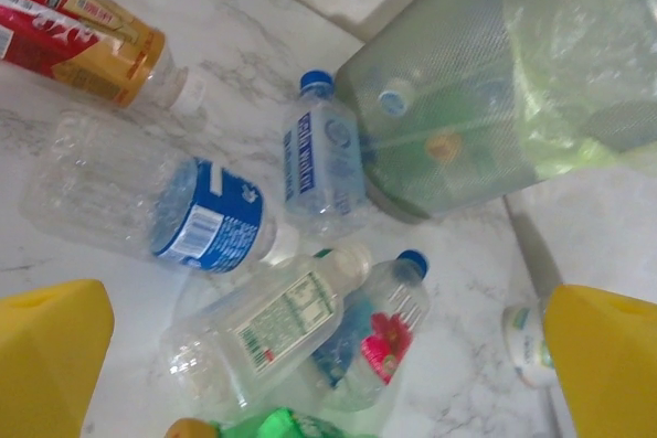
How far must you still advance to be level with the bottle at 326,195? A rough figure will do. The bottle at 326,195 is 21 cm ahead.
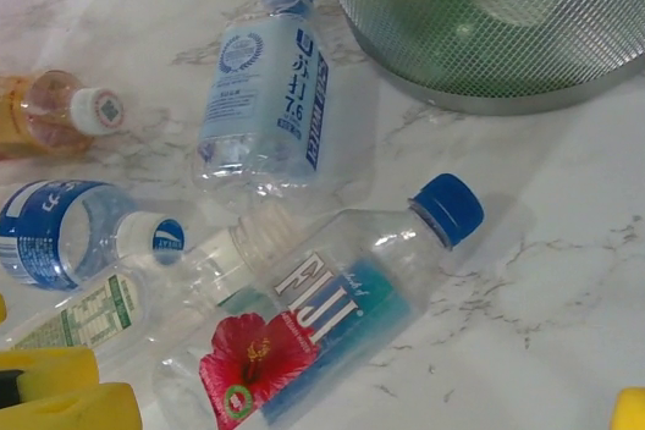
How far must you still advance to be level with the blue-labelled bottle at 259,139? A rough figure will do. The blue-labelled bottle at 259,139 is 17 cm ahead.
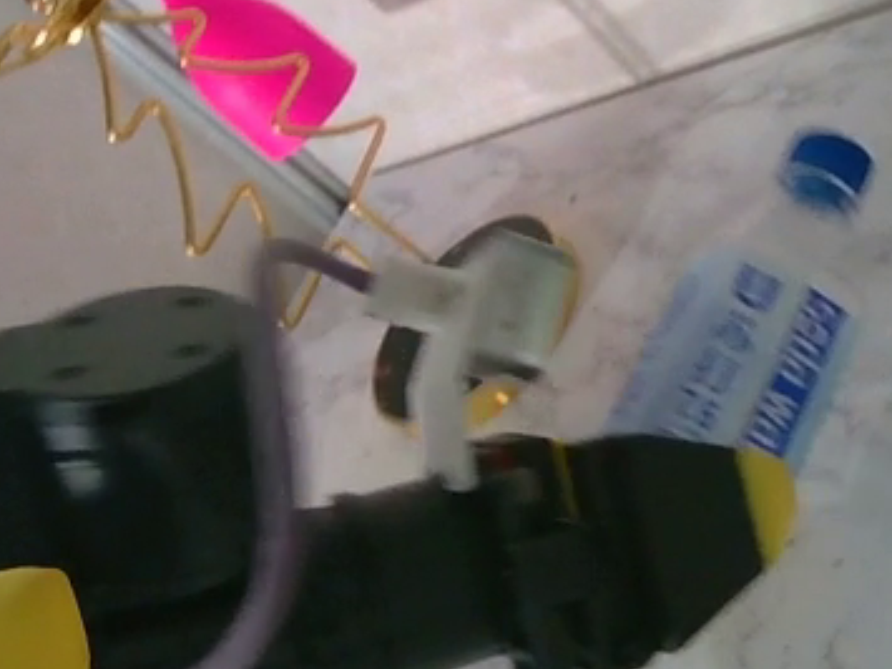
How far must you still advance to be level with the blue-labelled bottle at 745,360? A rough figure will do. The blue-labelled bottle at 745,360 is 19 cm ahead.
